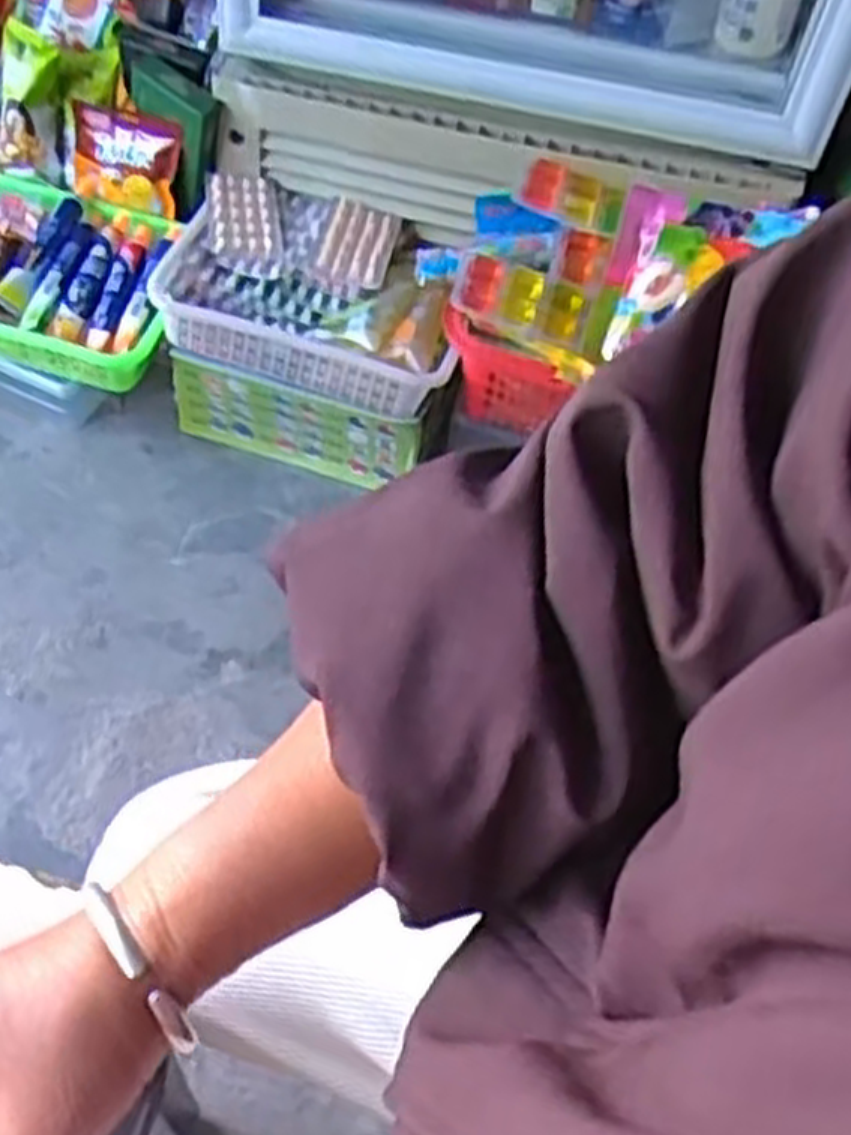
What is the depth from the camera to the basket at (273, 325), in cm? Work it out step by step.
Opposite edges: (155, 269), (454, 368)
Actual size parallel to the image plane ≈ 29.0 cm
Size in the image = sqrt((454 - 155)^2 + (368 - 269)^2) = 315 px
Focal length ≈ 1200 px
Distance = focal length * actual size / size in the image = 1200 * 29.0 / 315 = 110.5 cm
